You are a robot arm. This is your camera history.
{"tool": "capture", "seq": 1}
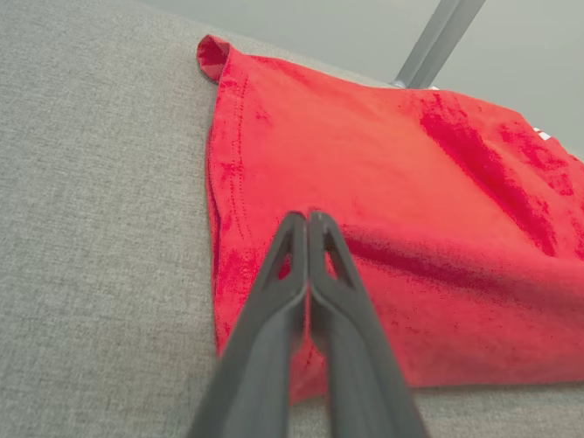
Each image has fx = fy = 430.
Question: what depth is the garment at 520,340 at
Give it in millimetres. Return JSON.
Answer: {"value_mm": 188}

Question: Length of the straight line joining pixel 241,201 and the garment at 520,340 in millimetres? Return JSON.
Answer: {"value_mm": 142}

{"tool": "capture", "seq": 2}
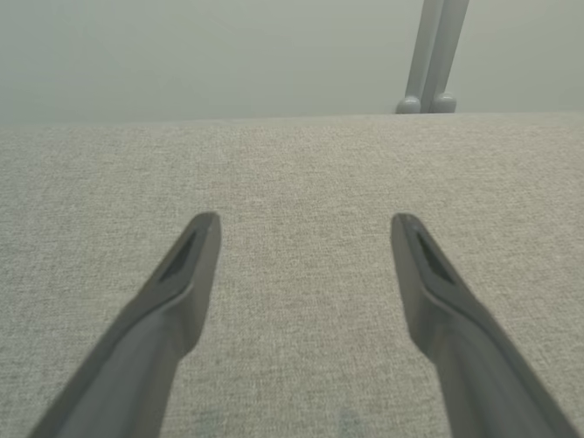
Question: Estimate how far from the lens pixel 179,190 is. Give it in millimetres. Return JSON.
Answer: {"value_mm": 247}

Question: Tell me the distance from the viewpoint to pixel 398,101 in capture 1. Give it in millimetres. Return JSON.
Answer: {"value_mm": 343}

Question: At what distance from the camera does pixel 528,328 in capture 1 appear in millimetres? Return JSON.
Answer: {"value_mm": 189}

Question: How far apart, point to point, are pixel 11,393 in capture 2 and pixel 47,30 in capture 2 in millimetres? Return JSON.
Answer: {"value_mm": 528}

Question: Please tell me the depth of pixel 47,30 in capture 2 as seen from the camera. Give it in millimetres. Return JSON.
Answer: {"value_mm": 530}

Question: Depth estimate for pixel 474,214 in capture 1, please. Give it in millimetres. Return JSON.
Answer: {"value_mm": 283}

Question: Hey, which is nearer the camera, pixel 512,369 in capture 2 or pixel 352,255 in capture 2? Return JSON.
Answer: {"value": "pixel 512,369 in capture 2"}

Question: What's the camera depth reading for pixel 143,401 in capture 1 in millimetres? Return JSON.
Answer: {"value_mm": 149}

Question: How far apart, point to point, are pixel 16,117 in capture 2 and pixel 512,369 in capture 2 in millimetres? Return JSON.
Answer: {"value_mm": 697}

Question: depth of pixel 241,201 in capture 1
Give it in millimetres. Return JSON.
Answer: {"value_mm": 211}

